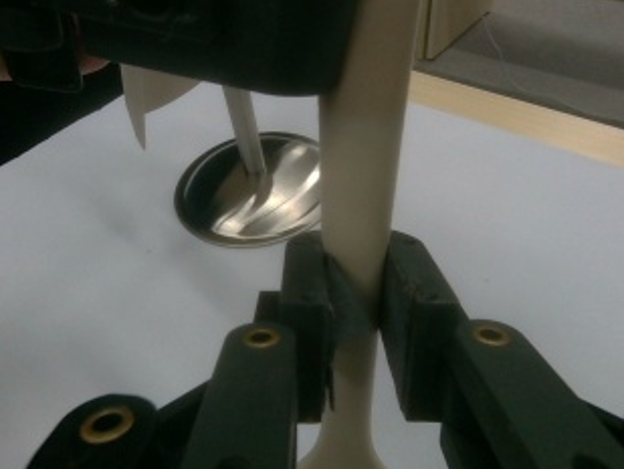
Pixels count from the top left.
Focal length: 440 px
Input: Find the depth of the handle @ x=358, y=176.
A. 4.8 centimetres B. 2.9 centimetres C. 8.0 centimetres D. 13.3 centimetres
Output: C
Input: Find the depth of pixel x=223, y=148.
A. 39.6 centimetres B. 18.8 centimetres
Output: A
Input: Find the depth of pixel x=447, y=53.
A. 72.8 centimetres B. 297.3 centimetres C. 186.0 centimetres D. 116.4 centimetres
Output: C
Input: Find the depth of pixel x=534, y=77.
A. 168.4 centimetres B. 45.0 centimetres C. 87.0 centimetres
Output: A
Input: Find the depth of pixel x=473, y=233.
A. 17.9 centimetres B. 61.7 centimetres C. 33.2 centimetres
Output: C
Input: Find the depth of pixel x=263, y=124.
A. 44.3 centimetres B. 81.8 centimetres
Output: A
